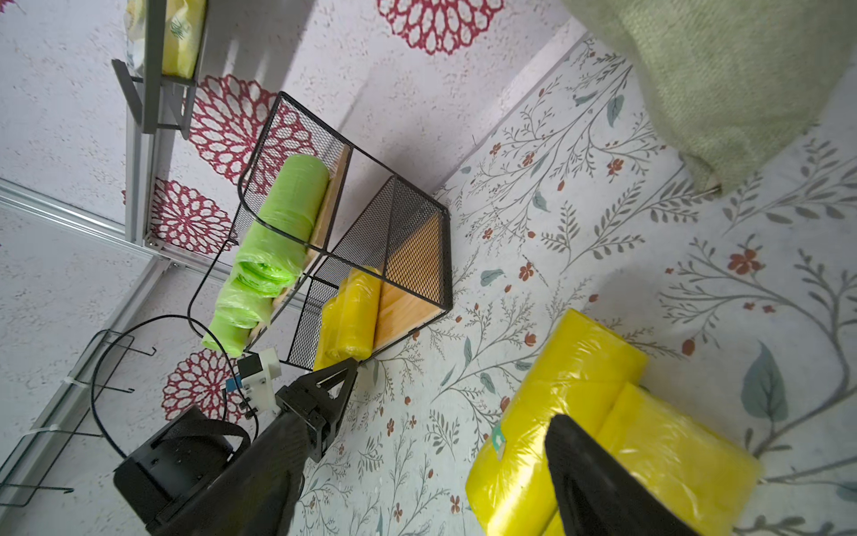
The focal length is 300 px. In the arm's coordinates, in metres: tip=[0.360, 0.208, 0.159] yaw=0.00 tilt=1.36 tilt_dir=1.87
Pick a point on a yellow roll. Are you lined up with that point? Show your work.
Yellow roll: at (700, 475)
Going straight down, the gripper lands at: (652, 484)
Gap right in the image: about 0.035 m
Gap up in the image: about -0.004 m
Image right, in the arm's axes = (cos(yaw), sin(yaw)) = (cos(0.00), sin(0.00)) = (1.000, 0.000)
Image up, in the arm's axes = (-sin(yaw), cos(yaw)) = (0.000, 1.000)
Move = gap right * image right + gap up * image up = 0.035 * (1.000, 0.000) + (-0.004) * (0.000, 1.000) = (0.035, -0.004) m
Goal = tip + move = (0.360, 0.208) + (0.035, -0.004) = (0.395, 0.204) m
Length of the move = sqrt(0.035^2 + (-0.004)^2) = 0.035 m
Lined up (within 0.02 m)? 0.035 >= 0.02, so no
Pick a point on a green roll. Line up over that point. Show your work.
Green roll: at (242, 306)
Going straight down, the gripper lands at: (652, 484)
Gap right in the image: about -0.265 m
Gap up in the image: about 0.165 m
Image right, in the arm's axes = (cos(yaw), sin(yaw)) = (cos(0.00), sin(0.00)) = (1.000, 0.000)
Image up, in the arm's axes = (-sin(yaw), cos(yaw)) = (0.000, 1.000)
Move = gap right * image right + gap up * image up = -0.265 * (1.000, 0.000) + 0.165 * (0.000, 1.000) = (-0.265, 0.165) m
Goal = tip + move = (0.360, 0.208) + (-0.265, 0.165) = (0.095, 0.373) m
Length of the move = sqrt((-0.265)^2 + 0.165^2) = 0.312 m
Lined up before moving (within 0.02 m)? 0.312 >= 0.02, so no
